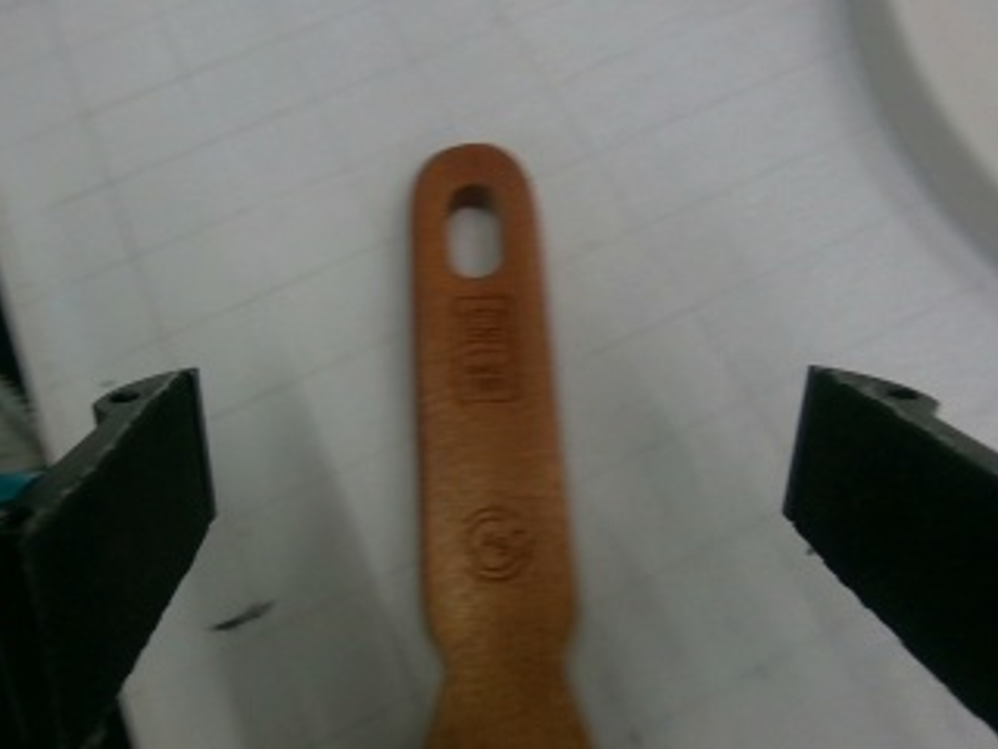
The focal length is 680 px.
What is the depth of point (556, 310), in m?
0.13
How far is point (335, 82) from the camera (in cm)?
14.9
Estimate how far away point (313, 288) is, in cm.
13.3
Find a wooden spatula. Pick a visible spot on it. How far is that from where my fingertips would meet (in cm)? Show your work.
Where the fingertips would meet: pixel (480, 413), depth: about 11.2 cm
Wooden spatula: pixel (488, 454), depth: about 11.9 cm
Forward = object depth - fingertip depth = 11.9 - 11.2 = 0.7 cm
Right of the fingertips: about 0.2 cm
Down from the fingertips: about 0.8 cm
Distance = sqrt(forward^2 + right^2 + down^2) = sqrt(0.7^2 + 0.2^2 + 0.8^2) = 1.1 cm
